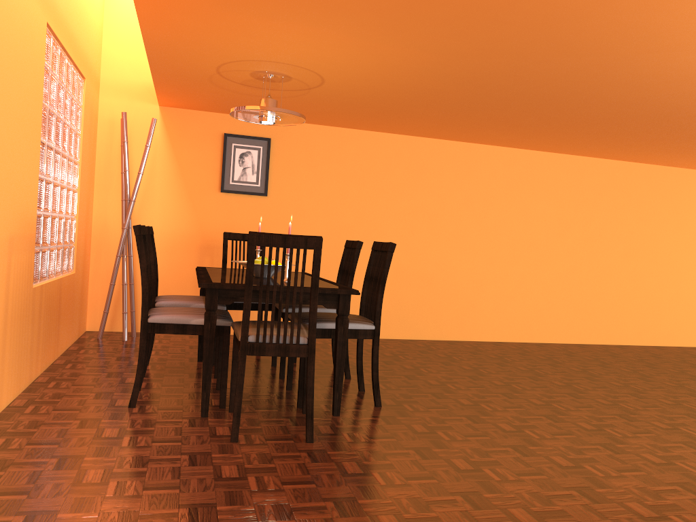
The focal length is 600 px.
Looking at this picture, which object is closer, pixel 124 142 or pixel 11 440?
pixel 11 440

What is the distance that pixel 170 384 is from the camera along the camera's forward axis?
308cm

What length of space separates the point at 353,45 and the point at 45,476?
2172 millimetres

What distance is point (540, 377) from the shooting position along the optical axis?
389cm

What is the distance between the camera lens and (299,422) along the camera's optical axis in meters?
2.59

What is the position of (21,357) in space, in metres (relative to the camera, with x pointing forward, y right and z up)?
(2.71, -1.47, -0.44)

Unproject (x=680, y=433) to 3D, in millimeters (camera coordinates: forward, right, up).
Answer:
(2808, 1547, -806)

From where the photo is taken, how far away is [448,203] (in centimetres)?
516

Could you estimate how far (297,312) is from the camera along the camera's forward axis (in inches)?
132

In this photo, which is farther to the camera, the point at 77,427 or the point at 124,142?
the point at 124,142

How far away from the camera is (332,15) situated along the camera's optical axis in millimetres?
2487

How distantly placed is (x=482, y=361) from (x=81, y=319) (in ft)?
9.35

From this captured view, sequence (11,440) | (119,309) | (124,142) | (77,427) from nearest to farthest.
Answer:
(11,440) → (77,427) → (124,142) → (119,309)

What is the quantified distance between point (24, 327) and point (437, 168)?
11.3 ft

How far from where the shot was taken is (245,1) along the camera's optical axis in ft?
7.89

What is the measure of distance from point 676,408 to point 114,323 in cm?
377

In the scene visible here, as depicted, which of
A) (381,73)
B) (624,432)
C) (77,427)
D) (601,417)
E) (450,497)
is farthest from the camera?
(381,73)

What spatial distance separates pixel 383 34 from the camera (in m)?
2.67

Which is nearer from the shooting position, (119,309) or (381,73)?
(381,73)

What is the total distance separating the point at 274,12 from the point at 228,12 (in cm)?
20

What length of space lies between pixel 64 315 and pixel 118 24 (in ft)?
7.26

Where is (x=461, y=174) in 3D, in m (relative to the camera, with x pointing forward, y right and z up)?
(5.18, 0.98, 0.74)

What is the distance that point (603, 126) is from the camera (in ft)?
13.8
